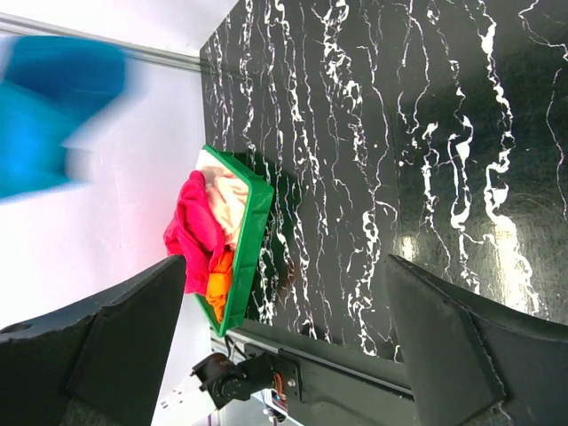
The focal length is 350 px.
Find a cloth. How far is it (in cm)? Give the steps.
Position in the image: (222, 272)
Edge pixels: (213, 307), (227, 250)
Span in pixels = sqrt((227 - 213)^2 + (307 - 250)^2) = 59 px
True span ≈ 12.3 cm
Distance from the camera = focal length * true span / span in pixels = 350 * 12.3 / 59 = 73.0 cm
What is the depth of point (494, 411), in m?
0.072
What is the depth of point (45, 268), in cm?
75.2
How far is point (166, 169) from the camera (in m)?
0.920
